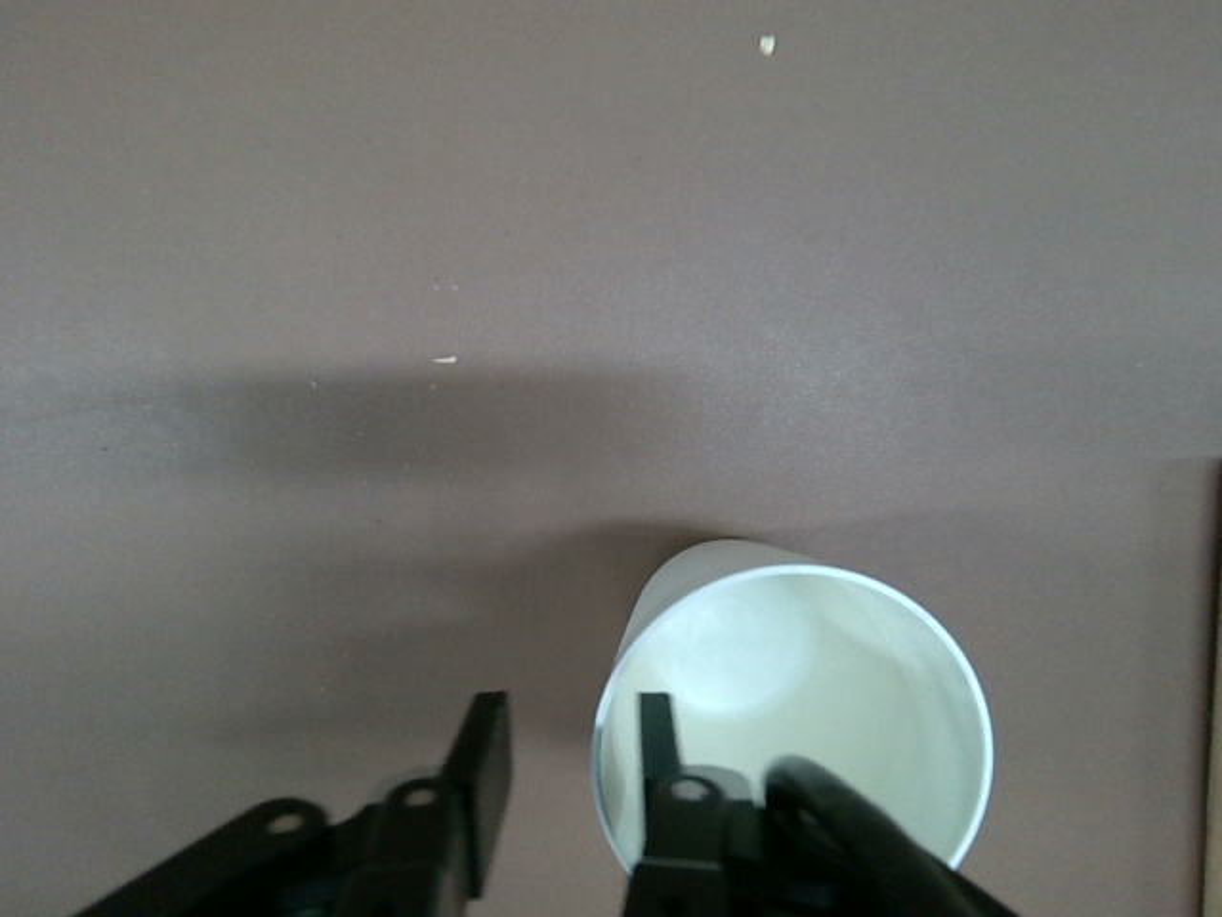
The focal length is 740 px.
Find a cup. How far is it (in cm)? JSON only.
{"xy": [783, 654], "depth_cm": 21.2}
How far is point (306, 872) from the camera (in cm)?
10.6
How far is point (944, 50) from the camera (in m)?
0.20
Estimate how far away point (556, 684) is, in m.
0.22
